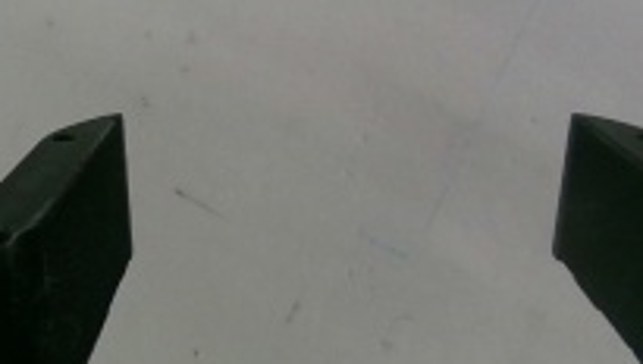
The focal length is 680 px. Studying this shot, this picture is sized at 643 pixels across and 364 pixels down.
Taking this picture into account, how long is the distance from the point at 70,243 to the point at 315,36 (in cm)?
11.5

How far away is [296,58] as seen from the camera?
182 millimetres

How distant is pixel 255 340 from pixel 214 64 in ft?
0.248

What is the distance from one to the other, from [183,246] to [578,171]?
0.114m

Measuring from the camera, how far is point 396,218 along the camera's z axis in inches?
7.18

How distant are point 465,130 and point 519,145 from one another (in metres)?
0.014

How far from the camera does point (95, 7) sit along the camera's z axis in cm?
18.5

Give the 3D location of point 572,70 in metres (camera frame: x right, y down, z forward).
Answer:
(0.064, -0.029, 0.176)

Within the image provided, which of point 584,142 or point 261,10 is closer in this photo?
point 584,142

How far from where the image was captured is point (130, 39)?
0.607ft

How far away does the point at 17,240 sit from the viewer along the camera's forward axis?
68mm

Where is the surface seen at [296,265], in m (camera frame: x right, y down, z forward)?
(-0.007, 0.022, 0.185)

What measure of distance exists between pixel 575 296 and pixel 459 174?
0.138 feet

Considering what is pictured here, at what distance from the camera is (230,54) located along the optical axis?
18.3cm

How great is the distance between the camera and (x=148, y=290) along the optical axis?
0.621 ft

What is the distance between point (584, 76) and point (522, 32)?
1.9 cm

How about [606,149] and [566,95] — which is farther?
[566,95]

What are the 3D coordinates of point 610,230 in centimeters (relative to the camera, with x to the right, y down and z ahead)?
(3.9, 0.6, 9.5)

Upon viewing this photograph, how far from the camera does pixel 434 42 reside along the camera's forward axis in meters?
0.178

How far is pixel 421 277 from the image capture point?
183 mm

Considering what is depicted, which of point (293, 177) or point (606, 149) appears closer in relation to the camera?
point (606, 149)
